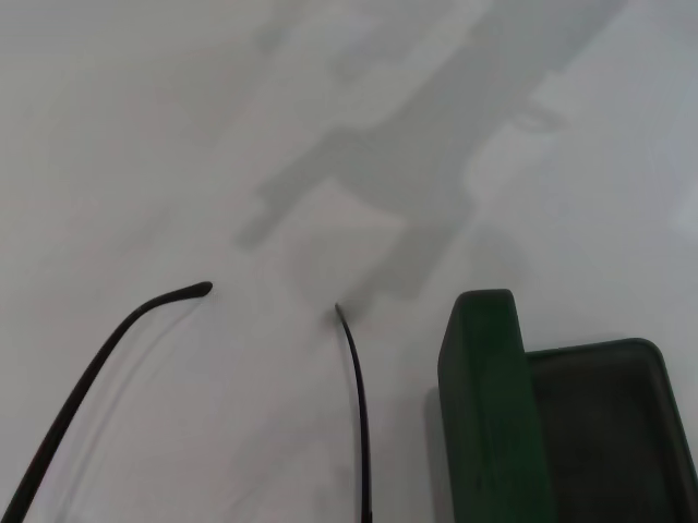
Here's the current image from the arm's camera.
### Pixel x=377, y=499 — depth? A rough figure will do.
23 centimeters

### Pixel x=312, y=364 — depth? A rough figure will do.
27 centimeters

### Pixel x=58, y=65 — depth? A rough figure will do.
41 centimeters

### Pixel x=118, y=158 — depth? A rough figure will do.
36 centimeters

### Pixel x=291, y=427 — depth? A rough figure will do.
26 centimeters

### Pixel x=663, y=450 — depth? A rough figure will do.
21 centimeters

